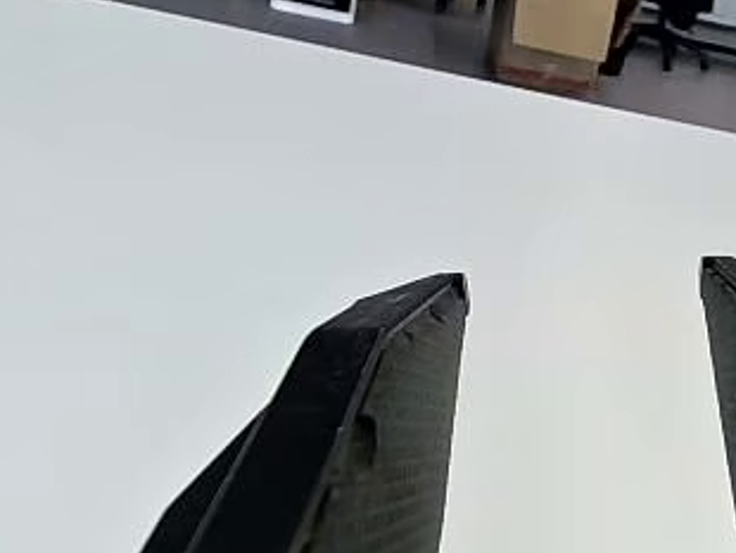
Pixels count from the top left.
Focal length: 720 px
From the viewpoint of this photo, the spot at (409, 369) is 7.8 cm away.
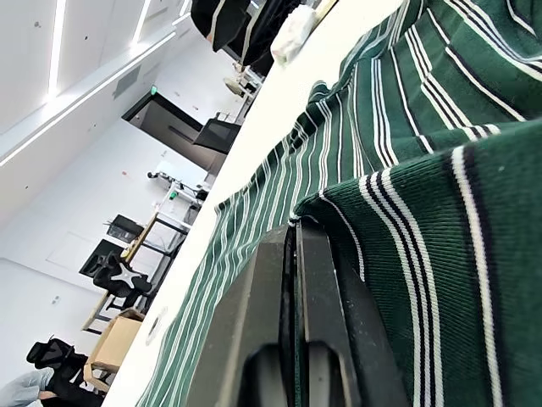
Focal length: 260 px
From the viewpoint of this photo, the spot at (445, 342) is 6.4 cm away.
